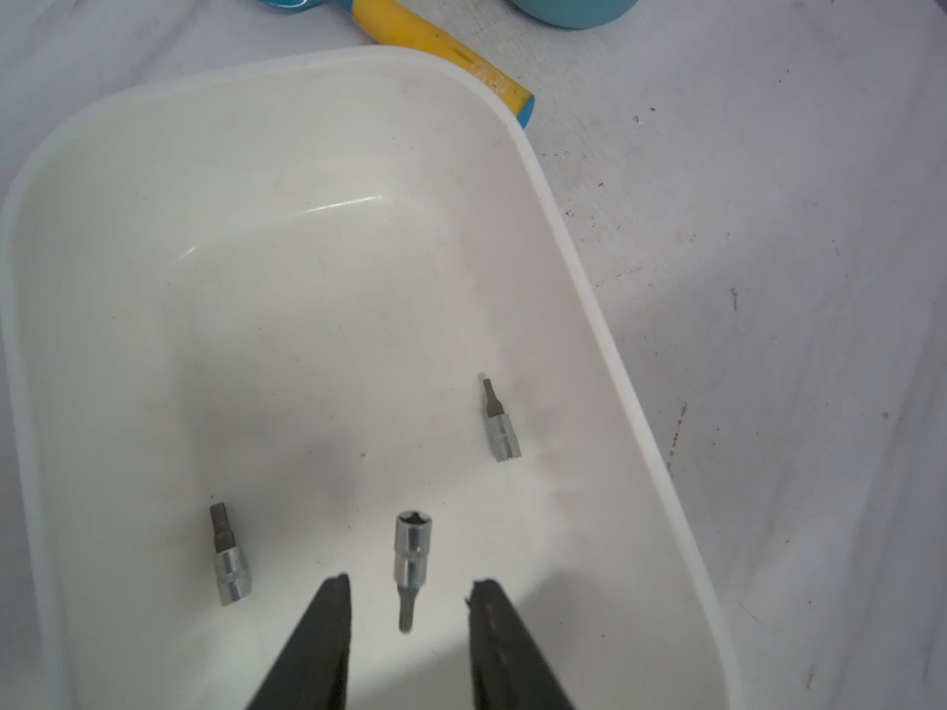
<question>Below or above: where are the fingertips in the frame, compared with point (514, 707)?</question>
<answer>Above</answer>
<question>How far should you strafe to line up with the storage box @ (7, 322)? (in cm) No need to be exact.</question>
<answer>Left: 11 centimeters</answer>
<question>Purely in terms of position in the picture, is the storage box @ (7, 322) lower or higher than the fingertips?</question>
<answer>Higher</answer>
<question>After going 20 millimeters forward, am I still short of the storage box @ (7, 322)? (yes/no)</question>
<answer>Yes</answer>
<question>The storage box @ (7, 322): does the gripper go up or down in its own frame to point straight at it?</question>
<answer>Up</answer>
